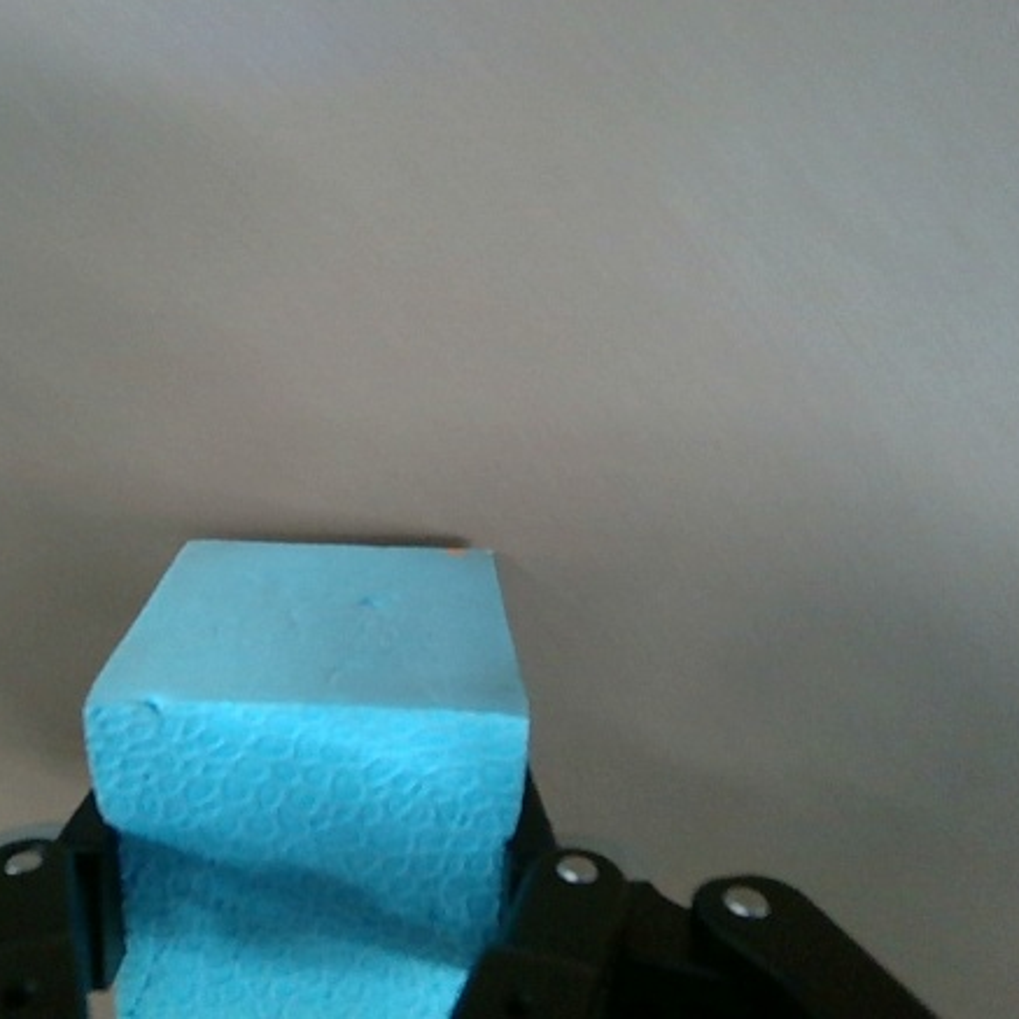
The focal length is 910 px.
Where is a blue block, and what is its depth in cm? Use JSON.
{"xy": [308, 710], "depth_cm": 11.5}
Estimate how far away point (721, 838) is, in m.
0.19
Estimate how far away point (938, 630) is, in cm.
17.7
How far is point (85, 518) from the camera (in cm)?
17.8
